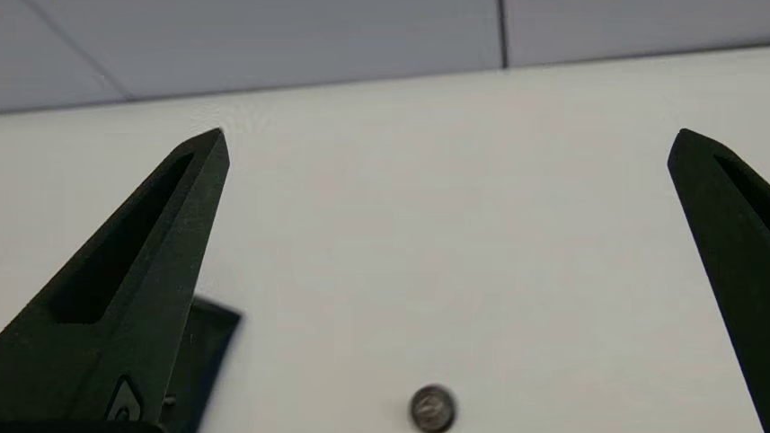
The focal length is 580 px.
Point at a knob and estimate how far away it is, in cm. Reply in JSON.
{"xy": [432, 410], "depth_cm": 42.1}
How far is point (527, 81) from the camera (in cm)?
54.8
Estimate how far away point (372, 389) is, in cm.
44.1
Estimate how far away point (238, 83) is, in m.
0.606
